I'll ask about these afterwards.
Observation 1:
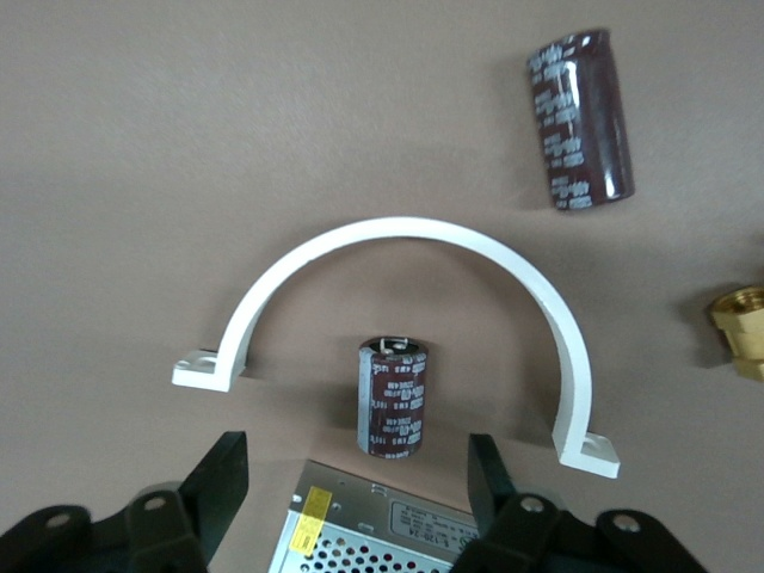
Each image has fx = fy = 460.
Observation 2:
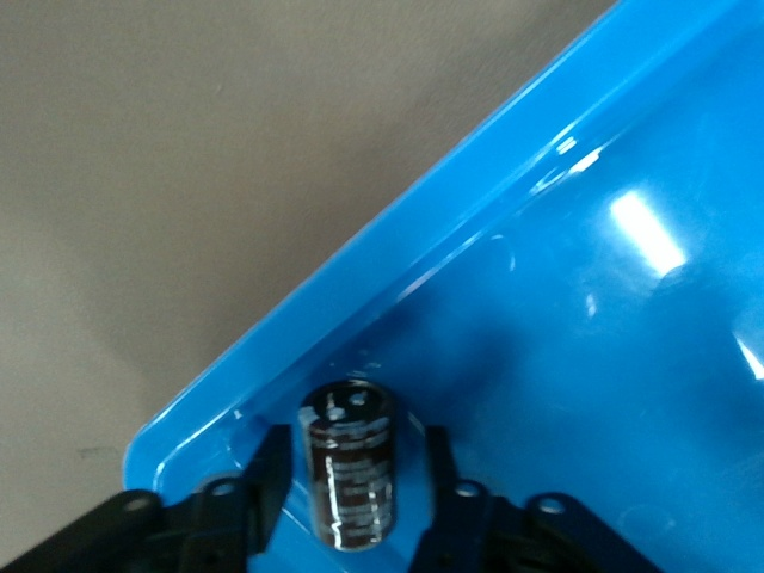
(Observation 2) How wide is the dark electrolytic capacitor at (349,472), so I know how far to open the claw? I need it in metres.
0.026
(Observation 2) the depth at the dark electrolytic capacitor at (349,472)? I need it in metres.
0.133
